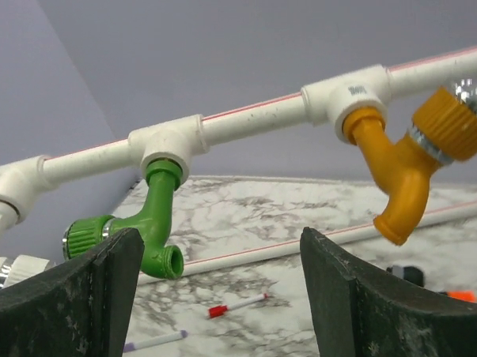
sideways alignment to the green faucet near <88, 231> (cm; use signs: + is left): 8.5
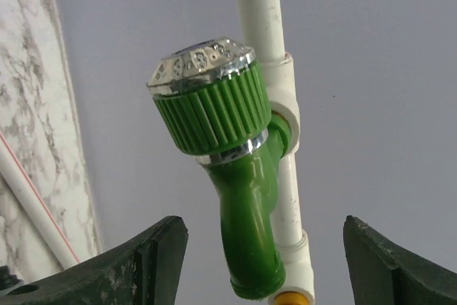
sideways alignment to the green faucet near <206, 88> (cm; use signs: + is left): 1.5
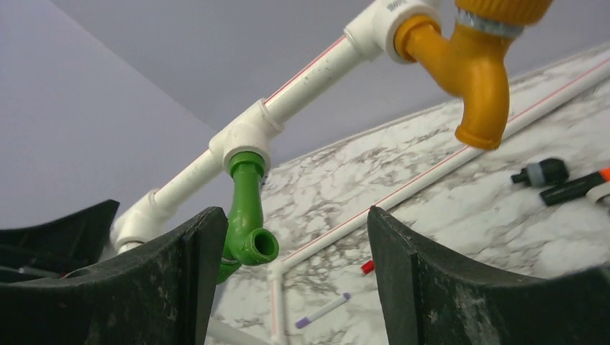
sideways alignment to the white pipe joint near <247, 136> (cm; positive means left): 4.1
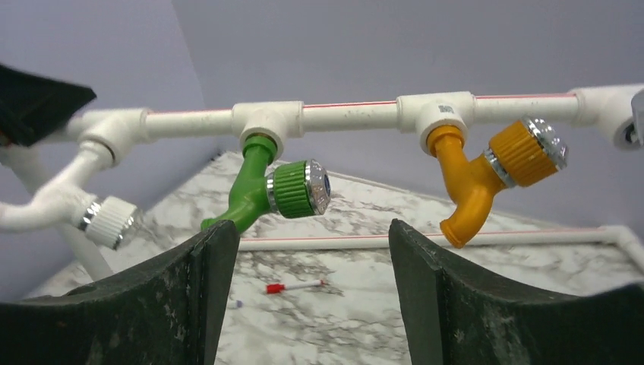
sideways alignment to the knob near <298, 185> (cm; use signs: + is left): 1.0
